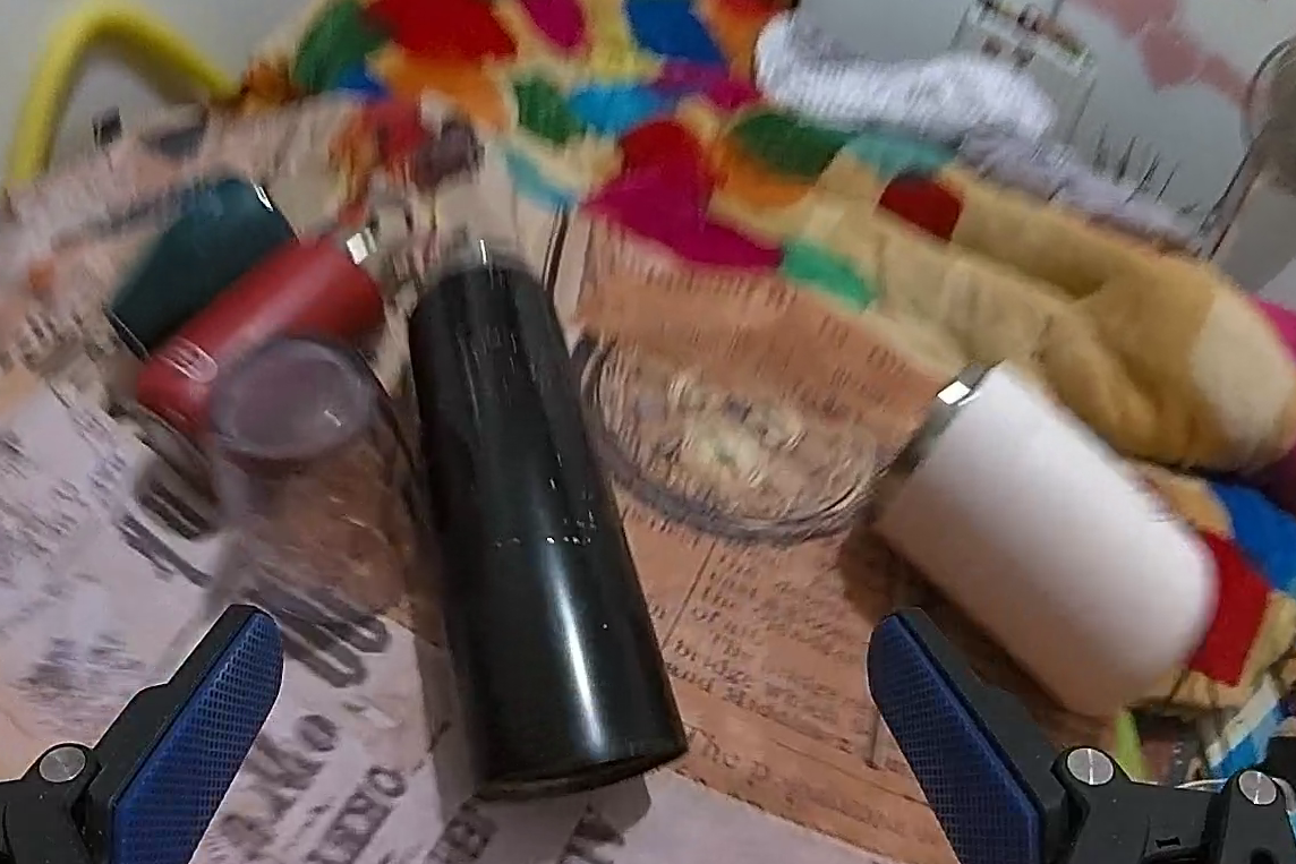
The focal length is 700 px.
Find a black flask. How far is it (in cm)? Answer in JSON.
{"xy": [548, 630], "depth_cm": 17.9}
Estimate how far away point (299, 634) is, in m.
0.226
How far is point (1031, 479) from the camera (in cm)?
19.9
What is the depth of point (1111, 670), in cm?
18.2
